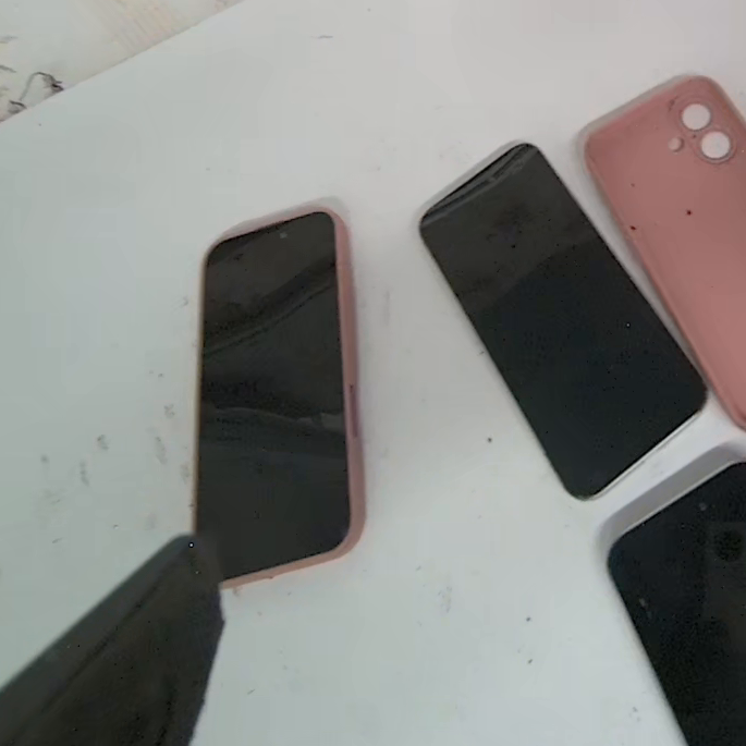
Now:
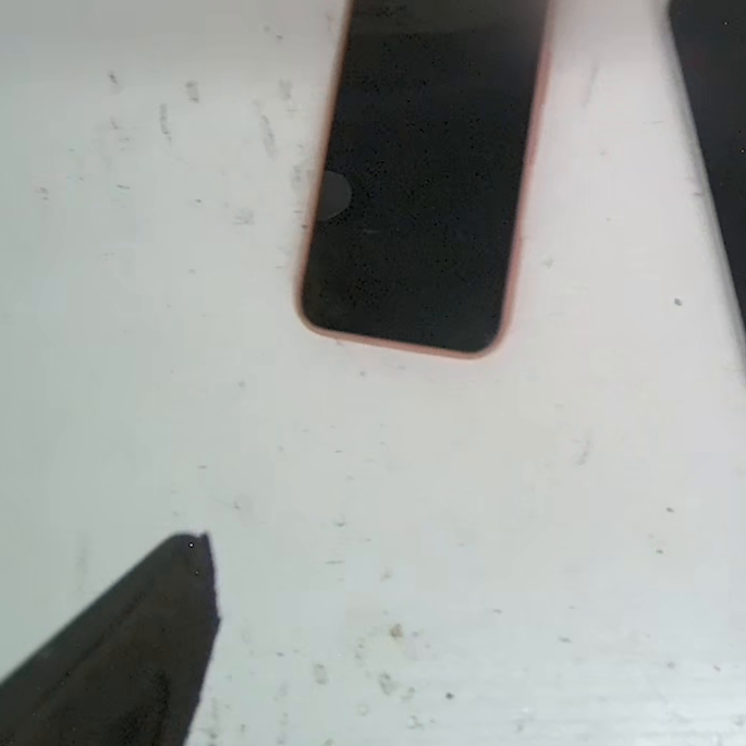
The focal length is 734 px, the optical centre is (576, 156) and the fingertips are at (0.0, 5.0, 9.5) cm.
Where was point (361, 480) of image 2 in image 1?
[271, 709]
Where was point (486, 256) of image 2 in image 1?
[329, 465]
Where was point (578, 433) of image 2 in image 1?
[439, 584]
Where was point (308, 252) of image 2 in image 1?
[196, 524]
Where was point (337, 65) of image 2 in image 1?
[199, 375]
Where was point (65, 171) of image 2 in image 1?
[14, 544]
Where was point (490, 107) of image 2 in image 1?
[309, 351]
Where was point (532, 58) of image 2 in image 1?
[336, 304]
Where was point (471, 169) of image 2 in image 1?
[306, 403]
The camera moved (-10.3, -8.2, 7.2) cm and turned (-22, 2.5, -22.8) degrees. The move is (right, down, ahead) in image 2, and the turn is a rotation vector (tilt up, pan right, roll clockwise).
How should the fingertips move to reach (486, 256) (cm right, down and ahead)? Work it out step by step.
In image 1: (329, 465)
Lens distortion: small
Corrected for the turn = (329, 465) rotated by (22, -2.5, 22.8) degrees = (265, 58)
Shift in x = 265 - 486 = -221 px
Pixels from centre = 265 - 576 = -311 px
Depth = (focal length * move right - pixels from centre * move ahead) / shift = (734 * (-10.3) - (-311) * 7.2) / (-221) = (-7560.2 - (-2239.2)) / (-221) = -5321 / (-221) = 24.1 cm
Right of the camera ≈ -3.0 cm
Down from the camera ≈ 3.1 cm
From the fingertips = (right, down, depth) - fingertips = (-3.0, 3.1, 24.1) - (0.0, 5.0, 9.5) = (-3.0, -1.9, 14.6) cm
If I closed now, would that point be between the fingertips? no
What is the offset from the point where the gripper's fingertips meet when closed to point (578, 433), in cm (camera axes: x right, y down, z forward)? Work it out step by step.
In image 1: (439, 584)
Lens distortion: small
Corrected for the turn = (439, 584) rotated by (22, -2.5, 22.8) degrees = (336, 192)
Shift in x = 336 - 578 = -242 px
Pixels from centre = 336 - 576 = -240 px
Depth = (focal length * move right - pixels from centre * move ahead) / shift = (734 * (-10.3) - (-240) * 7.2) / (-242) = (-7560.2 - (-1728)) / (-242) = -5832.2 / (-242) = 24.1 cm
Right of the camera ≈ 0.1 cm
Down from the camera ≈ 8.5 cm
From the fingertips = (right, down, depth) - fingertips = (0.1, 8.5, 24.1) - (0.0, 5.0, 9.5) = (0.1, 3.5, 14.6) cm
If I closed now, would that point be between the fingertips? no
